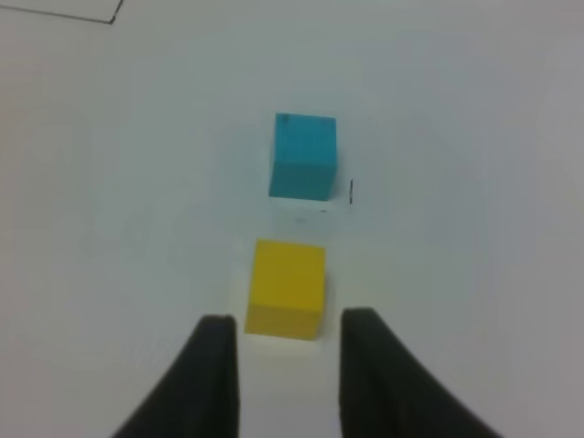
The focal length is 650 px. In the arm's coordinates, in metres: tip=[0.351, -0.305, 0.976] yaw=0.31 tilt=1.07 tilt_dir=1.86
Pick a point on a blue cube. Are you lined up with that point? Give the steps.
Blue cube: at (302, 154)
Where the gripper would land if it went straight down: below the picture
Gap right in the picture ~ 0.034 m
Gap up in the picture ~ 0.220 m
Picture right, in the arm's axes = (cos(yaw), sin(yaw)) = (cos(0.31), sin(0.31)) = (0.952, 0.305)
Picture up, in the arm's axes = (-sin(yaw), cos(yaw)) = (-0.305, 0.952)
Move = gap right * picture right + gap up * picture up = 0.034 * (0.952, 0.305) + 0.220 * (-0.305, 0.952) = (-0.035, 0.220) m
Goal = tip + move = (0.351, -0.305) + (-0.035, 0.220) = (0.316, -0.085) m
Distance to move = sqrt((-0.035)**2 + 0.220**2) = 0.223 m
Lined up (within 0.02 m)? 0.223 >= 0.02, so no
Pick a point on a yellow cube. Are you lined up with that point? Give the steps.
Yellow cube: at (286, 283)
Where the gripper would land if it went straight down: below the picture
Gap right in the picture ~ 0.021 m
Gap up in the picture ~ 0.130 m
Picture right, in the arm's axes = (cos(yaw), sin(yaw)) = (cos(0.31), sin(0.31)) = (0.952, 0.305)
Picture up, in the arm's axes = (-sin(yaw), cos(yaw)) = (-0.305, 0.952)
Move = gap right * picture right + gap up * picture up = 0.021 * (0.952, 0.305) + 0.130 * (-0.305, 0.952) = (-0.020, 0.130) m
Goal = tip + move = (0.351, -0.305) + (-0.020, 0.130) = (0.331, -0.175) m
Distance to move = sqrt((-0.020)**2 + 0.130**2) = 0.132 m
Lined up (within 0.02 m)? 0.132 >= 0.02, so no
